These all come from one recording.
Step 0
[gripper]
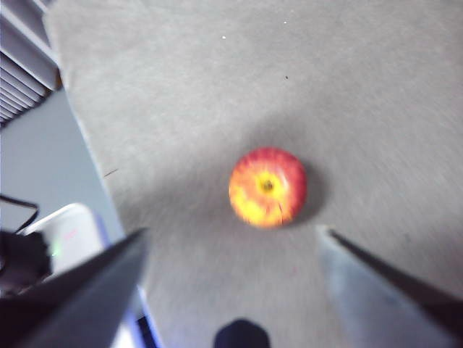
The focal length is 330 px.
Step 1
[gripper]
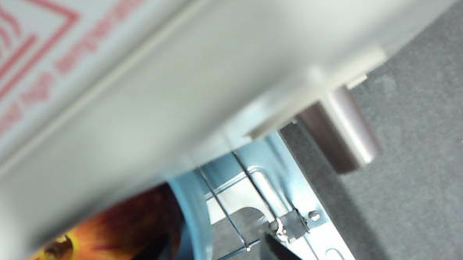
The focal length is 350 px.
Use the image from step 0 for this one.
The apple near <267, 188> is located 156mm from the end effector's fingertips.
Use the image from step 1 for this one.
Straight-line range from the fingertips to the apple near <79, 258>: 50mm.
